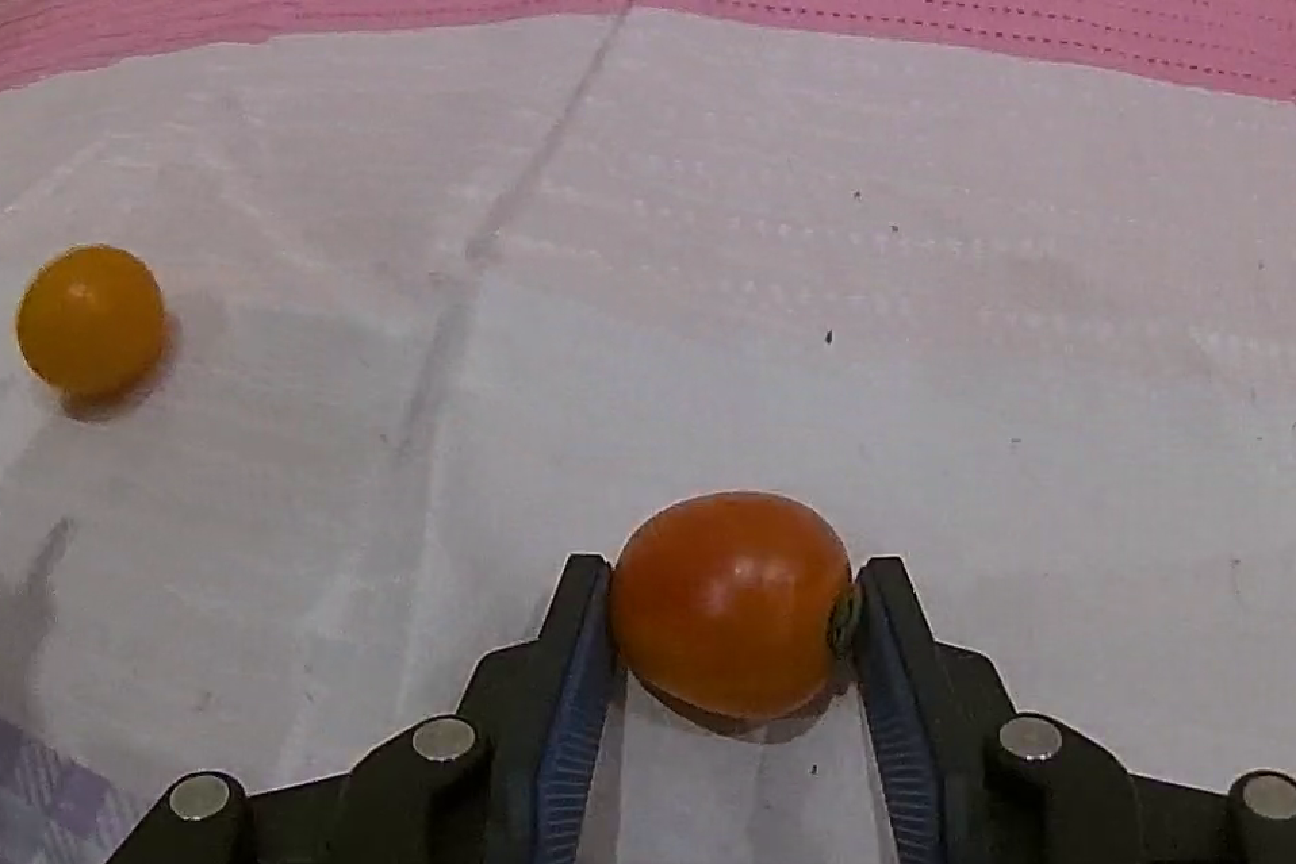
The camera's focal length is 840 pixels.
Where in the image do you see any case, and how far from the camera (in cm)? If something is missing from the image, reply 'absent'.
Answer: absent
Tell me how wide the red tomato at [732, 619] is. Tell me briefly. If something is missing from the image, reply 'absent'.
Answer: Close to 3.4 cm.
